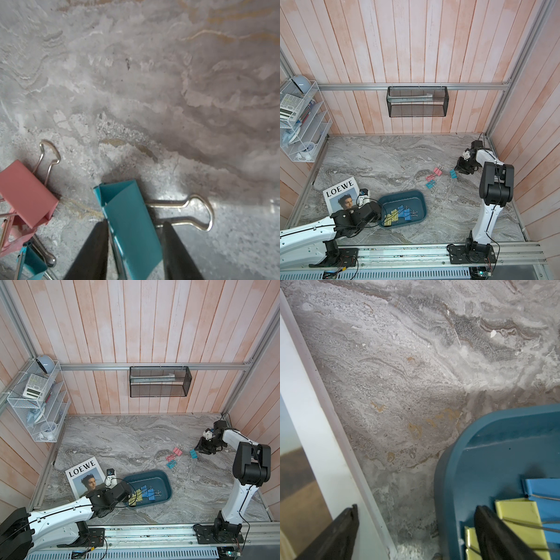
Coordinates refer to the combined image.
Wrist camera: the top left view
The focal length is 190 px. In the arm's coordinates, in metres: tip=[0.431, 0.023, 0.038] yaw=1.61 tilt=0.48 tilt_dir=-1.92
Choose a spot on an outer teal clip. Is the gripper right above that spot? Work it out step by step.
Outer teal clip: pixel (129, 238)
Spot straight below the gripper: (150, 207)
Error right in the image: about -0.006 m
Error up in the image: about -0.011 m
Image right, in the arm's axes = (cos(yaw), sin(yaw)) = (cos(1.61), sin(1.61)) = (-0.039, 0.999)
Image up, in the arm's axes = (-sin(yaw), cos(yaw)) = (-0.999, -0.039)
Move = error right * image right + error up * image up = -0.006 * (-0.039, 0.999) + (-0.011) * (-0.999, -0.039) = (0.011, -0.006) m
New position = tip + move = (0.431, 0.023) + (0.011, -0.006) = (0.442, 0.017) m
Distance to move = sqrt(0.011^2 + (-0.006)^2) = 0.013 m
Lined up (within 0.02 m)? 0.013 < 0.02, so yes
